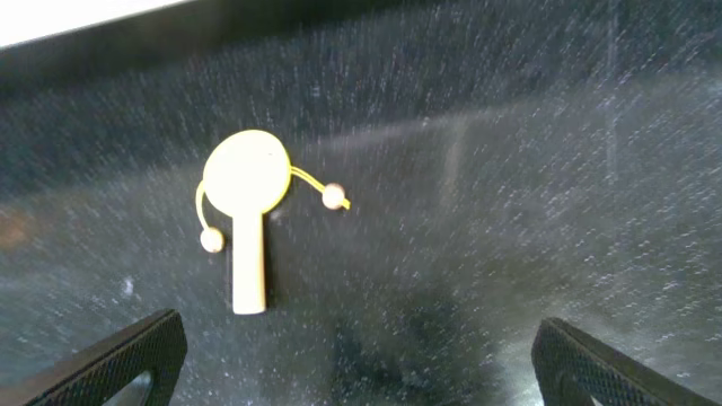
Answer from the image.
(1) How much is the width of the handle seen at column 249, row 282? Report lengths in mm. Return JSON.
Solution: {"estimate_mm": 15}
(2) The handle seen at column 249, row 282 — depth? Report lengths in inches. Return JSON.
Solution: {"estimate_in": 7.0}
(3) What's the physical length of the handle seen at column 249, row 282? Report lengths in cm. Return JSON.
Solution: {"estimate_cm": 5.0}
